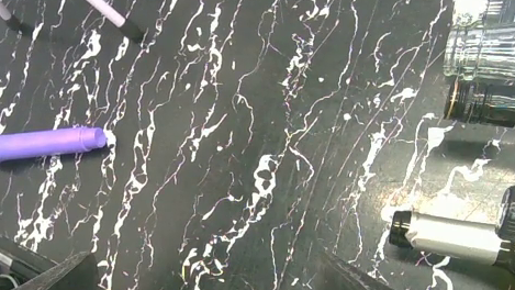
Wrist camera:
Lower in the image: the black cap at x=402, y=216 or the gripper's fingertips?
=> The gripper's fingertips are lower in the image.
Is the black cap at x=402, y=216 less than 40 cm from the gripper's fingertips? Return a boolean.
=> True
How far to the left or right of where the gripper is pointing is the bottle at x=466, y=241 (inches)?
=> My estimate is 7.1 in right.
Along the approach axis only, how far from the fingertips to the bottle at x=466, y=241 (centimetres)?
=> About 9.3 cm.
